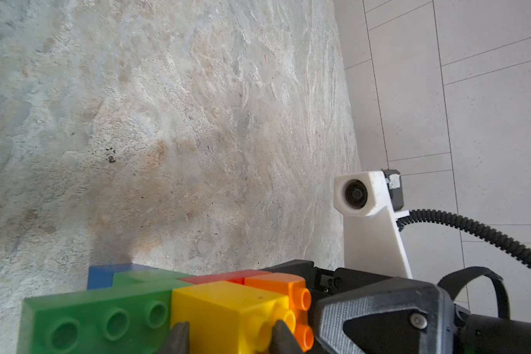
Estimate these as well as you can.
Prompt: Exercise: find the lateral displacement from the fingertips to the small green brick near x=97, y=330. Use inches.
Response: left: 1.6

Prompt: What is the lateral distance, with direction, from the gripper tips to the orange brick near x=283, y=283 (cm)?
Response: right: 2.3

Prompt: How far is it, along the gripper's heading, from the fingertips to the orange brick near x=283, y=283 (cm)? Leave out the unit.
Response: 2.0

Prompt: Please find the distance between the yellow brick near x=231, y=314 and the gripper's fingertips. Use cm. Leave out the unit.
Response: 2.1

